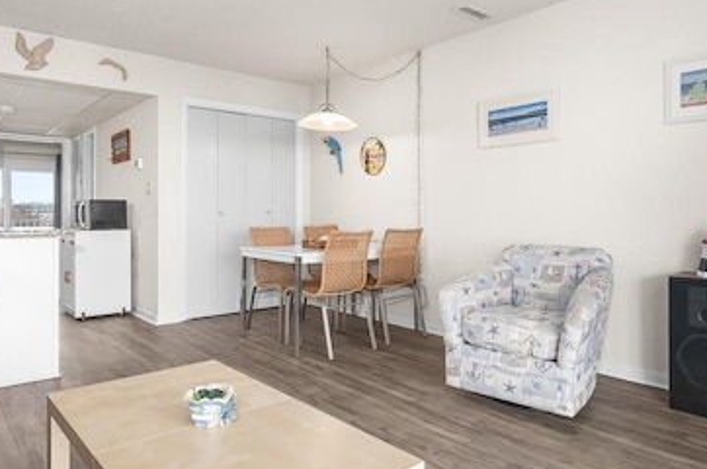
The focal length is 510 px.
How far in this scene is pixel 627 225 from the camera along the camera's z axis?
309cm

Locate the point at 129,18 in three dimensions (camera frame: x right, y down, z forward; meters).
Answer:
(-1.63, -1.59, 3.80)

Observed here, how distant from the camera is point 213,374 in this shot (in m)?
1.93

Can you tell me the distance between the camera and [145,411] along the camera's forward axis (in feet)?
5.19

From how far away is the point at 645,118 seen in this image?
2998 millimetres

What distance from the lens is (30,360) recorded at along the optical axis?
3313mm

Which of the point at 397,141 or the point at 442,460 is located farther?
the point at 397,141

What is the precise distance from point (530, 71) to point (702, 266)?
177cm

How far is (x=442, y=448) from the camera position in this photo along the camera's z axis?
2292 mm

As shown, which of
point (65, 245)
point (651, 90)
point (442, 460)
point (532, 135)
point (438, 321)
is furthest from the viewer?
point (65, 245)

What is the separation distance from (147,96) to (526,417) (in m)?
4.20

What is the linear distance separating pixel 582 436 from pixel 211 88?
438cm

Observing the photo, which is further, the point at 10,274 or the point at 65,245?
the point at 65,245

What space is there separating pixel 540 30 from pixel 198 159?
331 centimetres

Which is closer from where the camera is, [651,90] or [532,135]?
[651,90]

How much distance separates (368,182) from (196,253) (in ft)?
5.98

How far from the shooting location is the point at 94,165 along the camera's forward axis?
6.82 meters

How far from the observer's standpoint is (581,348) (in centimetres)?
244

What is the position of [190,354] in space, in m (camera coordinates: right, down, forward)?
(-1.18, 0.87, 3.83)

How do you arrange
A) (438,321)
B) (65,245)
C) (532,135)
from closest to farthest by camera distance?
(532,135), (438,321), (65,245)

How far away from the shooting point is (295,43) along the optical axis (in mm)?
4311

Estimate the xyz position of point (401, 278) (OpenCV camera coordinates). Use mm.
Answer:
(397, 348, 4128)

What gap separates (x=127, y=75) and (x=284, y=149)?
5.69 feet
